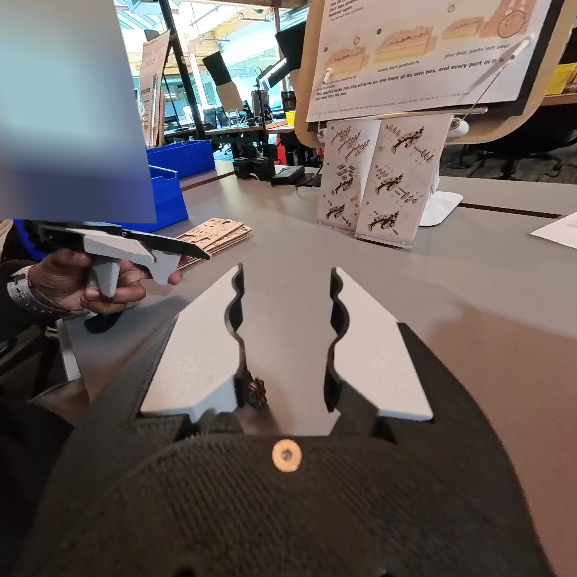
How far is the spot at pixel (377, 174) from me, looking through this camera? Measure in mm. Leave out the unit.
354
Tell me which of the spot at pixel (335, 55) and the spot at pixel (244, 122) is more distant from the lens.
spot at pixel (244, 122)
What is the depth value of the spot at pixel (528, 205)? Measure in mm. Leave out the unit.
406
Compute the depth of the spot at pixel (325, 244) in camera coordinates. Measure in mm. Leave out the unit.
397
camera to the spot at pixel (515, 383) distance pls
Measure in mm. Leave out the unit.
184
At what distance from the camera does the spot at pixel (209, 343) appear? Measure in mm. Leave out the unit.
81
Estimate the distance that separates the spot at pixel (528, 205) and the spot at pixel (244, 122). Measure in mm. Leave out the unit.
3265
How far from the spot at pixel (325, 244) is the spot at pixel (209, 343)? Measure in mm. Leave out the unit.
340
